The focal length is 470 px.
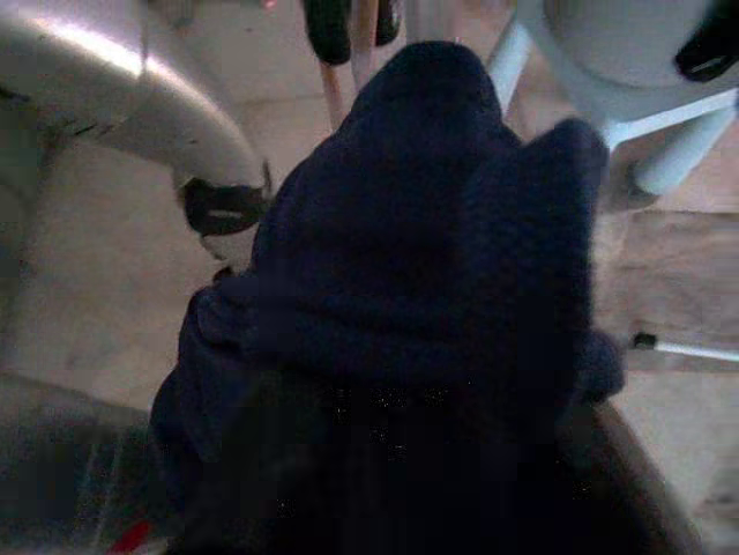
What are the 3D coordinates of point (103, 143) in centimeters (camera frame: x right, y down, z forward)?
(-19.3, -9.3, 33.4)

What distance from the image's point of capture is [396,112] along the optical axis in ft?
0.25

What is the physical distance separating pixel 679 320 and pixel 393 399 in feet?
2.95

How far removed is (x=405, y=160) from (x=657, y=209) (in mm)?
958

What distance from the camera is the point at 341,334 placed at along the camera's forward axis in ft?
0.21

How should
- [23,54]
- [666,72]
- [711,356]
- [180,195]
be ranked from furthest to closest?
[711,356] → [666,72] → [180,195] → [23,54]

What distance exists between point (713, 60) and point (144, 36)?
556 millimetres

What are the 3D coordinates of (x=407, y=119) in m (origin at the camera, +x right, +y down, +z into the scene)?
(0.006, -0.025, 0.076)

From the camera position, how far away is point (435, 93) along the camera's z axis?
0.08 metres

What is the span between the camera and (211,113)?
0.35 m

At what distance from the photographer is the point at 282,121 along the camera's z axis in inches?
36.51

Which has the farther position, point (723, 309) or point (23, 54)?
point (723, 309)

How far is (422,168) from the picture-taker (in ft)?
0.23

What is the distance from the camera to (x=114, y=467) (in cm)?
25.9

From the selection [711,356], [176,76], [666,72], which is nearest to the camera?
[176,76]

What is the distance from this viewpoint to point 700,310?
2.609 ft

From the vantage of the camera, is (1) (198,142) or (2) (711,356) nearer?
(1) (198,142)

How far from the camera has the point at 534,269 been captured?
55 millimetres

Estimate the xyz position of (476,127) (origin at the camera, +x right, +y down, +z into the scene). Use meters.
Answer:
(0.017, -0.023, 0.075)

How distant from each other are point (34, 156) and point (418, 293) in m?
1.09

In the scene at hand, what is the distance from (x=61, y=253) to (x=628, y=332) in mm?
1019

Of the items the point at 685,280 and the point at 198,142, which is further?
the point at 685,280

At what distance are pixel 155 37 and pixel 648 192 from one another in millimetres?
880
